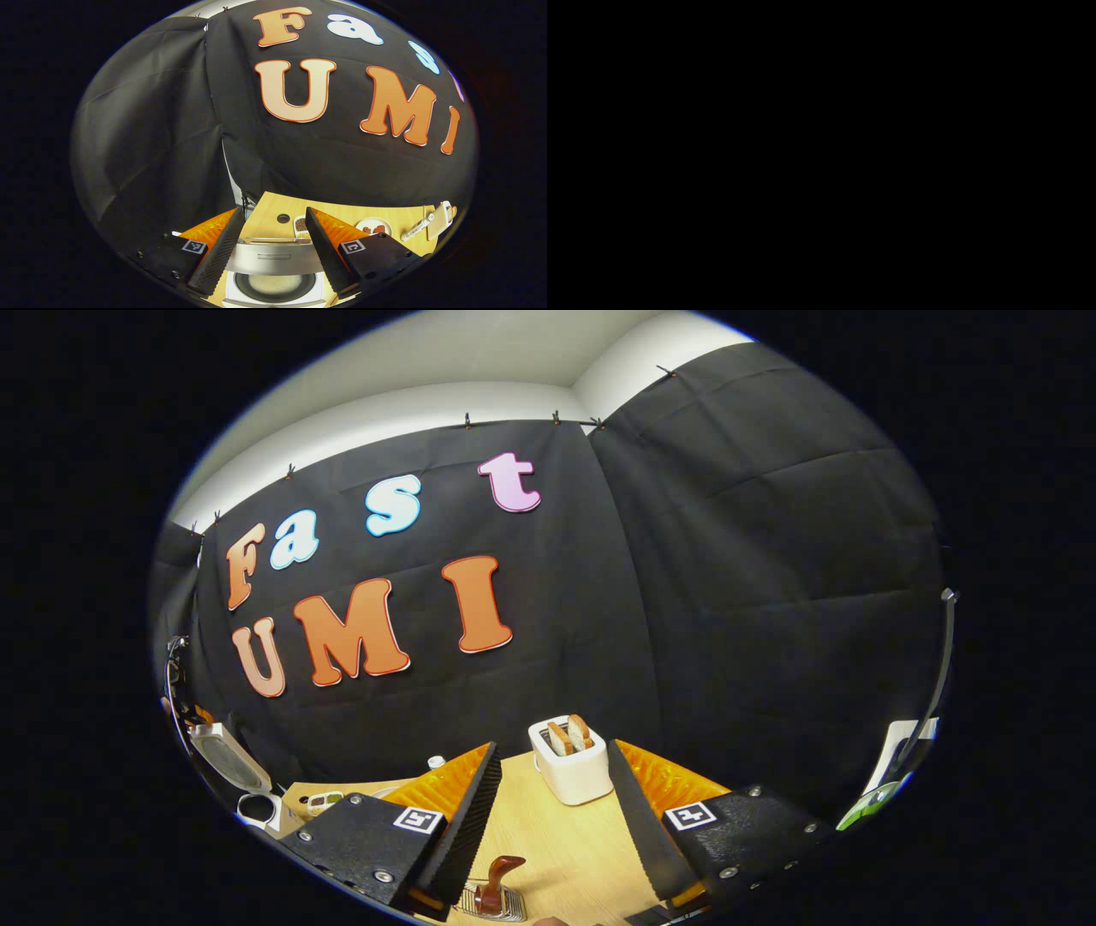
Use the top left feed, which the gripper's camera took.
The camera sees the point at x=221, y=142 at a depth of 81.3 centimeters.
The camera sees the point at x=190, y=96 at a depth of 53.1 centimeters.
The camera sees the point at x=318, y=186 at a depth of 70.2 centimeters.
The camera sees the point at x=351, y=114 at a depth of 44.1 centimeters.
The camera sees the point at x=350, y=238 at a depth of 7.3 centimeters.
